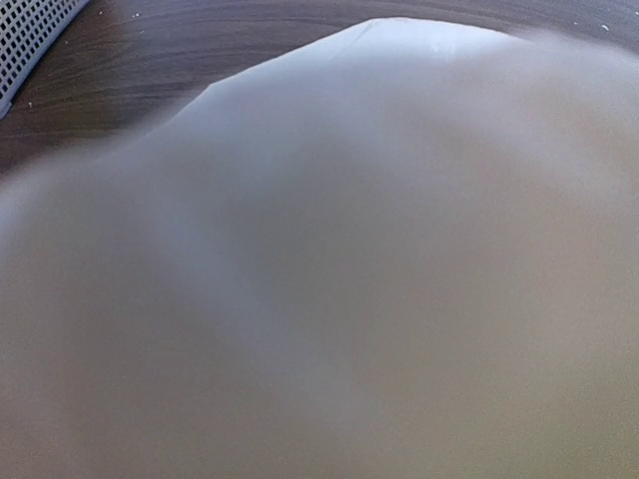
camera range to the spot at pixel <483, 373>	94 millimetres
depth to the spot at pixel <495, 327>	98 millimetres
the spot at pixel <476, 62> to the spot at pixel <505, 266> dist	114 millimetres
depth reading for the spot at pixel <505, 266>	107 millimetres
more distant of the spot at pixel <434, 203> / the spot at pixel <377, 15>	The spot at pixel <377, 15>
